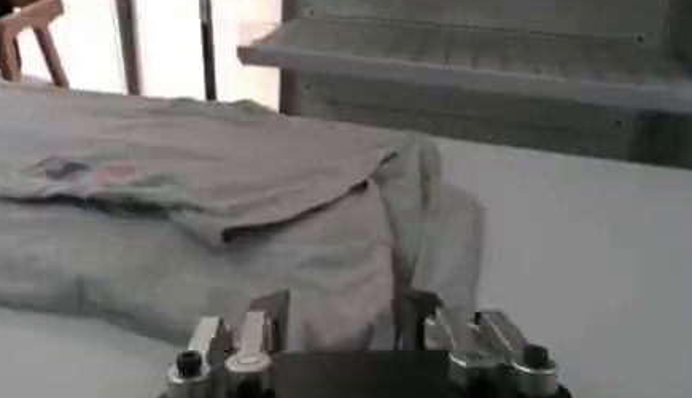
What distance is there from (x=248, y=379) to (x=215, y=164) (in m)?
0.310

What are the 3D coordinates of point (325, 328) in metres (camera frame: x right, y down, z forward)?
(-0.010, 0.063, 0.257)

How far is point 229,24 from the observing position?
1.673 meters

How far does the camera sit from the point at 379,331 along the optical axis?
0.259 metres

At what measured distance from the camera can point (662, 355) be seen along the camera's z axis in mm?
253

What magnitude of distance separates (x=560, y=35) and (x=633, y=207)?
0.974 metres

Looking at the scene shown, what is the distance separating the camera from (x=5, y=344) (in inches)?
9.33

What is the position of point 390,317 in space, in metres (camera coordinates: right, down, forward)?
(0.022, 0.060, 0.268)

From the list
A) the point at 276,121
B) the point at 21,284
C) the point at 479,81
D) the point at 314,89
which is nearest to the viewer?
the point at 21,284

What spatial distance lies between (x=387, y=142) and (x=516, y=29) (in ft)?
3.116

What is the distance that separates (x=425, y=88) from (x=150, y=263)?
45.35 inches

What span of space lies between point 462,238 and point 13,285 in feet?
0.850

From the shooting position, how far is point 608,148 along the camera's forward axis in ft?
4.344

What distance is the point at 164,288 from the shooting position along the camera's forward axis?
0.913 feet

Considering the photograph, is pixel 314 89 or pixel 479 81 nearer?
pixel 479 81

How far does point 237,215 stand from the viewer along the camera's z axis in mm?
347

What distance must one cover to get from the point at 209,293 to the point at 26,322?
8.8cm

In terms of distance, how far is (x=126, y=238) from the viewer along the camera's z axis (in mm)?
320

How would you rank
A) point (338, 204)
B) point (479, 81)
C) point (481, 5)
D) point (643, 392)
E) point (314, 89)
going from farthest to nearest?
point (314, 89)
point (481, 5)
point (479, 81)
point (338, 204)
point (643, 392)

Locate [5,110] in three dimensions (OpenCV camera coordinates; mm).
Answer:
(-341, -88, 513)

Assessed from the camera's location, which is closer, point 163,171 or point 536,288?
point 536,288

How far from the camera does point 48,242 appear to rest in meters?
0.313
